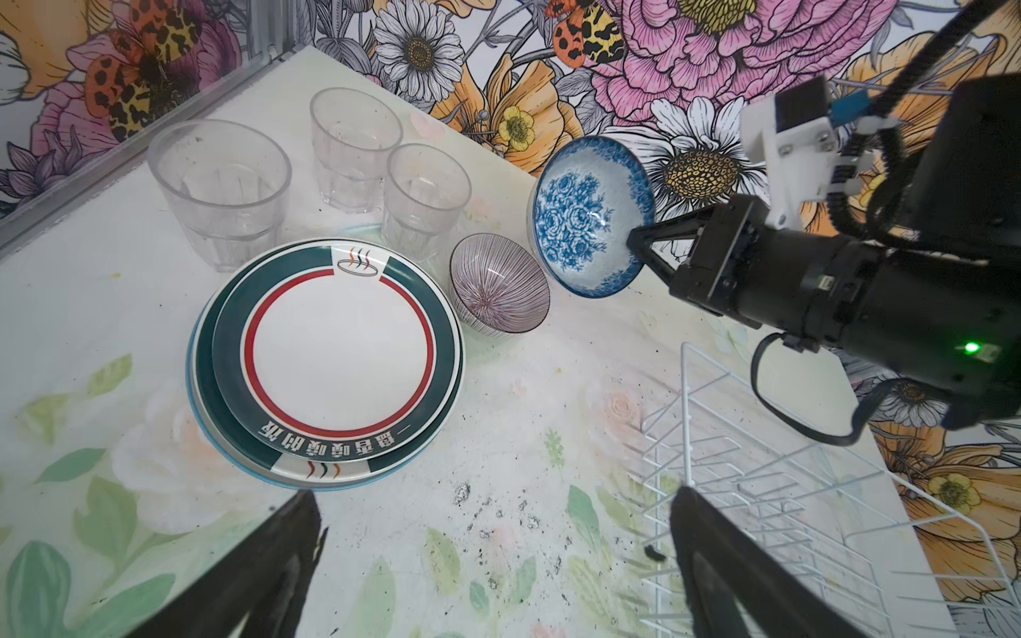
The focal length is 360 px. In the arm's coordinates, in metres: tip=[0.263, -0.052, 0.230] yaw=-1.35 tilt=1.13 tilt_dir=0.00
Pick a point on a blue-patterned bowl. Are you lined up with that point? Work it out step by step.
Blue-patterned bowl: at (593, 191)
Spot straight below the gripper: (365, 558)
Error right in the image ≈ 0.120 m
Error up in the image ≈ 0.246 m
Image right, in the arm's axes = (cos(yaw), sin(yaw)) = (cos(-1.35), sin(-1.35)) = (0.219, -0.976)
Image up, in the arm's axes = (-sin(yaw), cos(yaw)) = (0.976, 0.219)
Move = error right · image right + error up · image up = 0.120 · (0.219, -0.976) + 0.246 · (0.976, 0.219) = (0.266, -0.063) m
Goal = tip + move = (0.263, -0.052) + (0.266, -0.063) = (0.529, -0.115) m
Length of the move = √(0.266² + (-0.063)²) = 0.273 m
Lined up (within 0.02 m)? 0.273 ≥ 0.02, so no
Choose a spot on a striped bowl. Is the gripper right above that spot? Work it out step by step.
Striped bowl: at (498, 280)
Spot straight below the gripper: (365, 558)
Error right in the image ≈ 0.093 m
Error up in the image ≈ 0.249 m
Image right, in the arm's axes = (cos(yaw), sin(yaw)) = (cos(-1.35), sin(-1.35)) = (0.219, -0.976)
Image up, in the arm's axes = (-sin(yaw), cos(yaw)) = (0.976, 0.219)
Move = error right · image right + error up · image up = 0.093 · (0.219, -0.976) + 0.249 · (0.976, 0.219) = (0.263, -0.036) m
Goal = tip + move = (0.263, -0.052) + (0.263, -0.036) = (0.526, -0.088) m
Length of the move = √(0.263² + (-0.036)²) = 0.265 m
Lined up (within 0.02 m)? 0.265 ≥ 0.02, so no
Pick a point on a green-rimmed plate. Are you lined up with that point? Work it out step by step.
Green-rimmed plate: at (338, 353)
Spot straight below the gripper: (365, 558)
Error right in the image ≈ -0.051 m
Error up in the image ≈ 0.130 m
Image right, in the arm's axes = (cos(yaw), sin(yaw)) = (cos(-1.35), sin(-1.35)) = (0.219, -0.976)
Image up, in the arm's axes = (-sin(yaw), cos(yaw)) = (0.976, 0.219)
Move = error right · image right + error up · image up = -0.051 · (0.219, -0.976) + 0.130 · (0.976, 0.219) = (0.116, 0.078) m
Goal = tip + move = (0.263, -0.052) + (0.116, 0.078) = (0.379, 0.026) m
Length of the move = √(0.116² + 0.078²) = 0.140 m
Lined up (within 0.02 m)? 0.140 ≥ 0.02, so no
